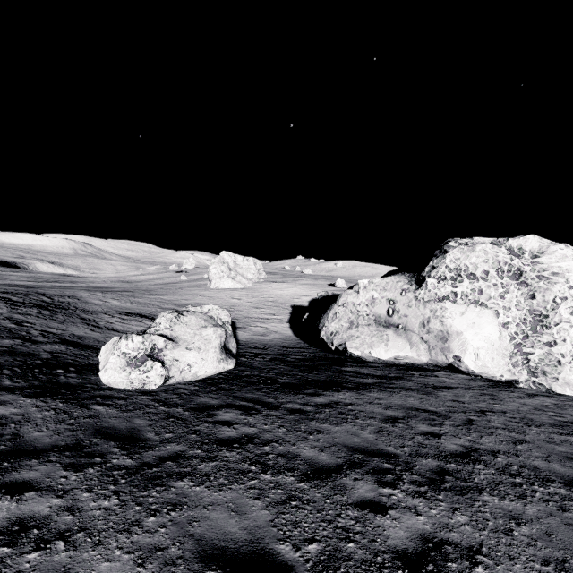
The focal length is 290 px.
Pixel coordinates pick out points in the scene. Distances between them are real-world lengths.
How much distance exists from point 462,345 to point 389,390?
13.9ft

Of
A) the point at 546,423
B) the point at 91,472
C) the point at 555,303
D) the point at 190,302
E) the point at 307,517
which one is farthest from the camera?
the point at 190,302

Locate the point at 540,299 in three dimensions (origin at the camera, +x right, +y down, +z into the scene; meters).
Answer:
(11.17, 0.57, 12.61)

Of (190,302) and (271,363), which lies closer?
(271,363)

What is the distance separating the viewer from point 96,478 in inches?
194

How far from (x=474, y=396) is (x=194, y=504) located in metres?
12.2

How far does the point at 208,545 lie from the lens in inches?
153

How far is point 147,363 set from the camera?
364 inches

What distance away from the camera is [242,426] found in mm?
7570

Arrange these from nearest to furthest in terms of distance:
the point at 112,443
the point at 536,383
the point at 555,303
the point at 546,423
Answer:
the point at 112,443 < the point at 546,423 < the point at 555,303 < the point at 536,383

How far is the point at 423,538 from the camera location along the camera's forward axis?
4438mm

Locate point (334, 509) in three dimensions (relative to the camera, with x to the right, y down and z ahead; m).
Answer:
(0.81, 3.78, 4.85)

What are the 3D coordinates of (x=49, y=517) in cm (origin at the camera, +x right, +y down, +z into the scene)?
(-334, 325, 404)

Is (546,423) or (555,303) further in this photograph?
(555,303)

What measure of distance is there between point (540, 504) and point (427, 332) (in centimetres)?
961

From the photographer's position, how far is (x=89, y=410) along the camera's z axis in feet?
24.6

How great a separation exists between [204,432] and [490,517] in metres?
5.96

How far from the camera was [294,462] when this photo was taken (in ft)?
20.2

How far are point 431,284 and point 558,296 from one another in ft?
16.0

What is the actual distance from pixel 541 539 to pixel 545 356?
10961 mm

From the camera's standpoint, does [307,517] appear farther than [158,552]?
Yes

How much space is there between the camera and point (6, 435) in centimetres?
592

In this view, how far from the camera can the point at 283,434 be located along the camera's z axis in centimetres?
735
